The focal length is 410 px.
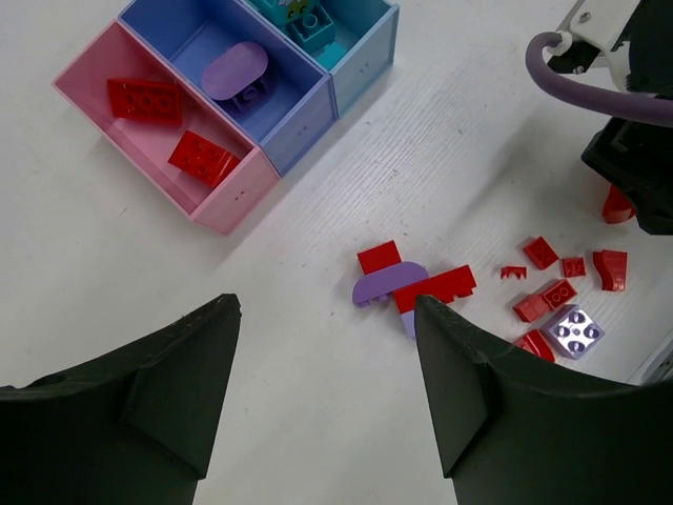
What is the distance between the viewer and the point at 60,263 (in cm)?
38.0

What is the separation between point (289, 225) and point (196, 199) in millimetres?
89

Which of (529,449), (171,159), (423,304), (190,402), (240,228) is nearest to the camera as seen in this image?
(529,449)

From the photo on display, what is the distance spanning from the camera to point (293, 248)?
0.366m

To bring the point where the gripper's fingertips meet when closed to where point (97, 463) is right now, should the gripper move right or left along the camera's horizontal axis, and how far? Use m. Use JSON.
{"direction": "left", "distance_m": 0.033}

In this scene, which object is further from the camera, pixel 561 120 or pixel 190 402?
pixel 561 120

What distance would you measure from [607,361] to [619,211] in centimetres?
12.3

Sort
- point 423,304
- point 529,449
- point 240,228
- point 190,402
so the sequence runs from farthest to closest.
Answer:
point 240,228
point 423,304
point 190,402
point 529,449

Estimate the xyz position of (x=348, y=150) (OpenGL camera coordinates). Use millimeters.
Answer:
(8, 97, -373)

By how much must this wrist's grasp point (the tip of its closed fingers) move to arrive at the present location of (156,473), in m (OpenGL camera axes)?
(-0.032, -0.028, 0.065)

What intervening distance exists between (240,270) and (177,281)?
0.059 m

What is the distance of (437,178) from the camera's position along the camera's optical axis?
1.193 ft

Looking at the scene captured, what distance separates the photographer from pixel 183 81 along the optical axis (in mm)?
313

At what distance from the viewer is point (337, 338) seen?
1.162 ft

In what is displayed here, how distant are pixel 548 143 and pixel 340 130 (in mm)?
185

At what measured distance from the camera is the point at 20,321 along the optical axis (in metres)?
0.376

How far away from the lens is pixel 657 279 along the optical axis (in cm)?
34.0

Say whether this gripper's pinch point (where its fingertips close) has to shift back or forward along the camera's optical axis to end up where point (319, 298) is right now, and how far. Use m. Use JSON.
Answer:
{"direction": "forward", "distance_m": 0.210}

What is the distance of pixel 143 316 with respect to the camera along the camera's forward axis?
36.9 centimetres

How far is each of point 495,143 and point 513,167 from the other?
2.7cm

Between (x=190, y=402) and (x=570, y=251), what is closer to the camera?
(x=190, y=402)

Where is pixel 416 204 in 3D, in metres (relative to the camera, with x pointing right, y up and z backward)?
(0.068, 0.047, -0.362)

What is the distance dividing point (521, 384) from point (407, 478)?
12.41 inches

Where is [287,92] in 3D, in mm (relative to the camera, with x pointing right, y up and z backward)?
(-48, 154, -379)

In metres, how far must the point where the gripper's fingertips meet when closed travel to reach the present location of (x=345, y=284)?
0.210

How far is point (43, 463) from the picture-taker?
57mm

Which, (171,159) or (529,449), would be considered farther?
(171,159)
